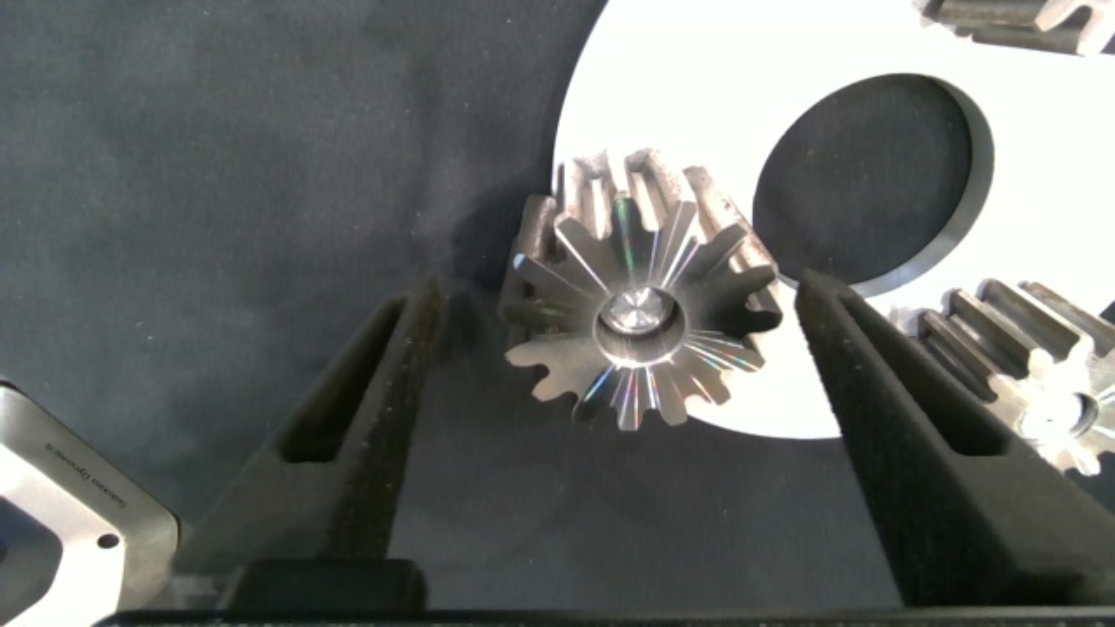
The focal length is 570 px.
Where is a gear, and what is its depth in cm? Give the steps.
Location: (629, 295)
Edges: (512, 254), (767, 329)
Span in pixels = √((767 − 512)² + (329 − 254)²) = 266 px
Real span ≈ 4.8 cm
Distance from the camera = focal length × real span ÷ span in pixels = 570 × 4.8 ÷ 266 = 10.3 cm
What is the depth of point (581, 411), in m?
0.11
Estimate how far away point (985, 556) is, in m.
0.07
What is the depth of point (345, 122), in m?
0.12
